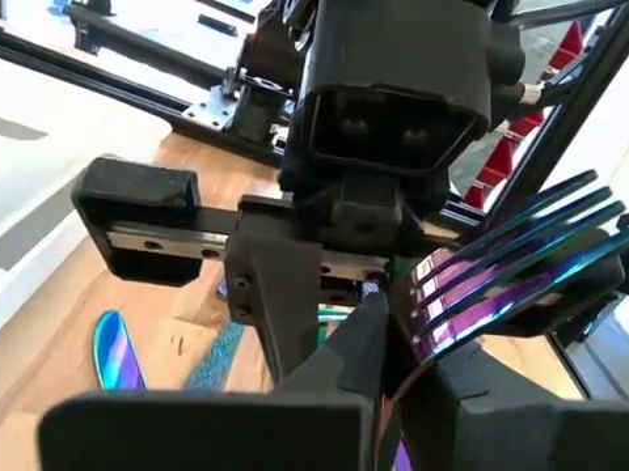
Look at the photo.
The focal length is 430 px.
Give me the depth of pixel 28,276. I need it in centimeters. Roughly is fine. ~22 centimeters
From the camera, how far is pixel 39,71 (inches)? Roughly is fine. ~19 inches
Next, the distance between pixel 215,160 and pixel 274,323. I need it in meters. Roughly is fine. ~0.40 meters
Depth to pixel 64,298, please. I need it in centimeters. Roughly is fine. ~26 centimeters
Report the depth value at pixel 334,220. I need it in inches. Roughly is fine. ~6 inches
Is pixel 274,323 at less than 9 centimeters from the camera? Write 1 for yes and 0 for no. 0
